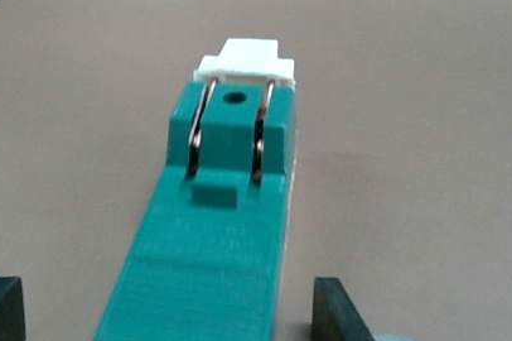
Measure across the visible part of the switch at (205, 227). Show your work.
True size ≈ 4.4 cm
Edges: (142, 220), (285, 236)
Size in pixels = √((285 − 142)² + (236 − 220)²) = 144 px
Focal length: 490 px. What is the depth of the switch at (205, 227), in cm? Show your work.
Depth = focal length × true size / size in pixels = 490 × 4.4 / 144 = 15.0 cm
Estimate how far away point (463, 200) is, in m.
0.194
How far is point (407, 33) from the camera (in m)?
0.330
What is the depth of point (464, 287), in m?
0.159
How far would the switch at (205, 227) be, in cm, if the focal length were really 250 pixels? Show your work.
Depth = focal length × true size / size in pixels = 250 × 4.4 / 144 = 7.6 cm
